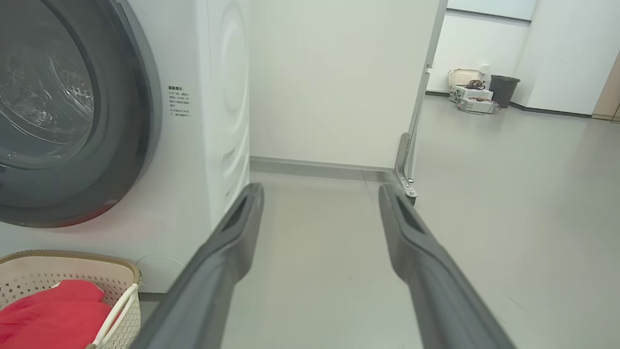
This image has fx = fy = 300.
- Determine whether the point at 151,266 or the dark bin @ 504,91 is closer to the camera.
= point at 151,266
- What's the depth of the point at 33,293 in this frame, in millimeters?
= 528
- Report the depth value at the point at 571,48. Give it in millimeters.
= 2510
